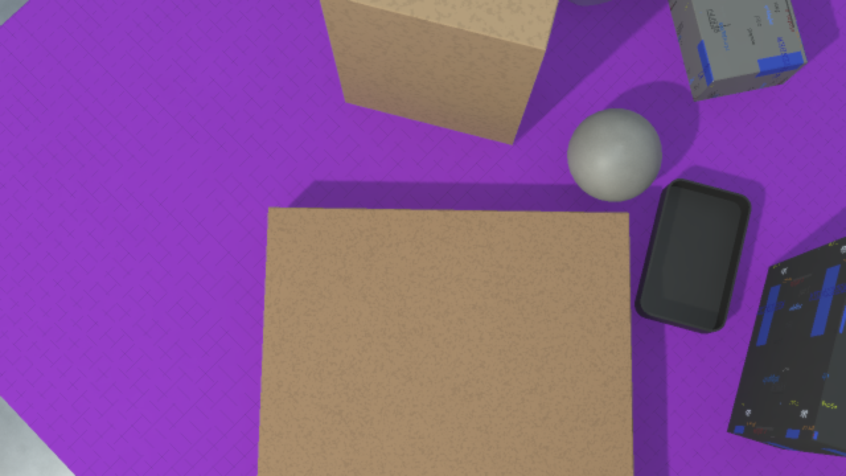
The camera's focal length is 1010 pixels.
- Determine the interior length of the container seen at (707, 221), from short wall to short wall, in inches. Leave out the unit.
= 3.9
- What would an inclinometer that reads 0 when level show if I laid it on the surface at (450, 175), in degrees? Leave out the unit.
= 0
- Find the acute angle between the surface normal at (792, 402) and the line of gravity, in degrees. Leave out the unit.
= 90
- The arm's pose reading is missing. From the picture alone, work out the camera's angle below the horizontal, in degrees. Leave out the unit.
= 81
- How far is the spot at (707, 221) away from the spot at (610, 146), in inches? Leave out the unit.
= 4.4
